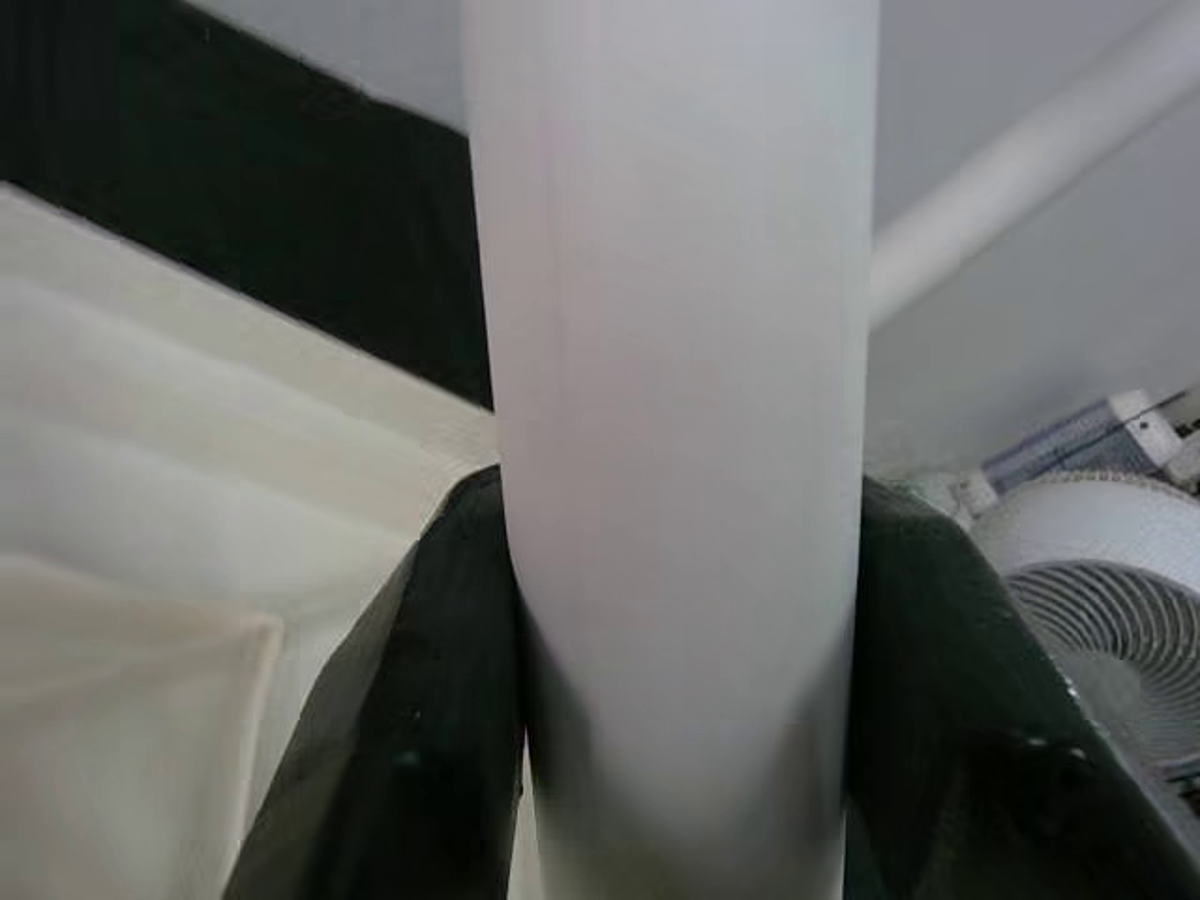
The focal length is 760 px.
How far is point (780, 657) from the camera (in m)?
0.064
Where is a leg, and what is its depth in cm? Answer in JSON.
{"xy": [675, 469], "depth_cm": 6.0}
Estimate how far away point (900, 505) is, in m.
0.074
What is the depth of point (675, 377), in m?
0.059
